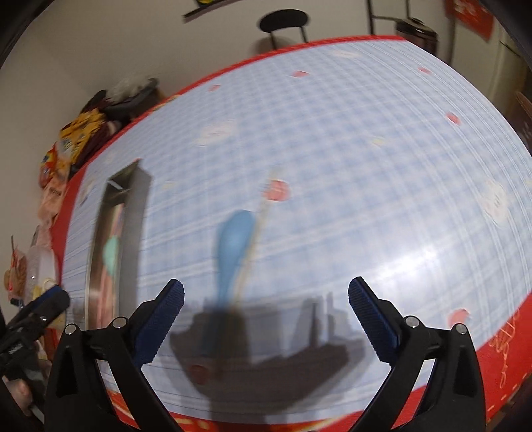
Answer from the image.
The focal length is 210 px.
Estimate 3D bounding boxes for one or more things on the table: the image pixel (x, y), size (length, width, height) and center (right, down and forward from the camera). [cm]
- blue spoon: [235, 236], [15.1, 3.0, 1.6], [-4.1, 6.5, 17.7] cm

